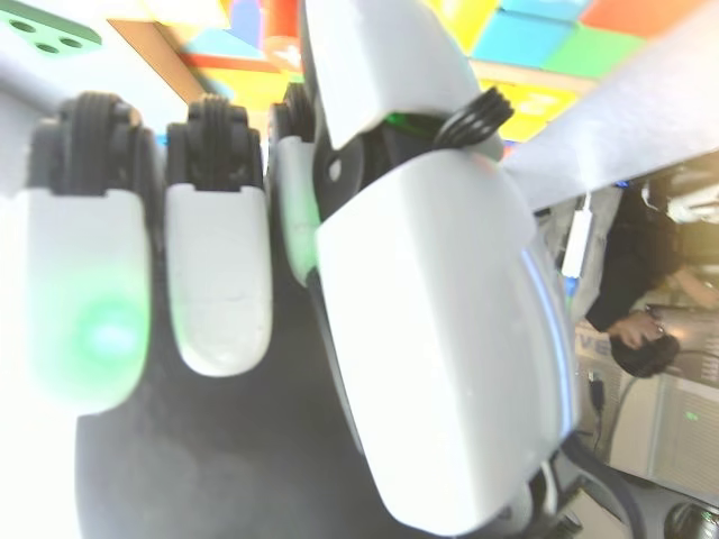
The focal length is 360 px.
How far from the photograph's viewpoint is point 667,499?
43.9 centimetres

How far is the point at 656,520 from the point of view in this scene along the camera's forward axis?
1.440ft

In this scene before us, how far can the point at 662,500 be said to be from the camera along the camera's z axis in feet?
1.448
